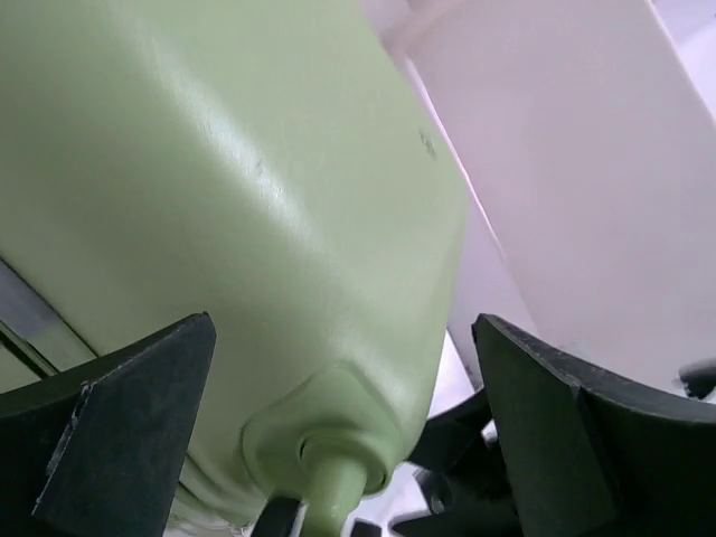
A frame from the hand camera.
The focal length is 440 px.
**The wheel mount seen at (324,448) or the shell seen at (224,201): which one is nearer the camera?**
shell

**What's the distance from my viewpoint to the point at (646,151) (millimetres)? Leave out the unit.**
756

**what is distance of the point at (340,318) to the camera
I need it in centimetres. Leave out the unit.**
19.6

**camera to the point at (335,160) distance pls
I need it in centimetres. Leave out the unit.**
23.4

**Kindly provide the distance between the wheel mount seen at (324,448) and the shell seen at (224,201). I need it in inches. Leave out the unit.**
4.5

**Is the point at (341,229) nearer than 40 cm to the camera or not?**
Yes

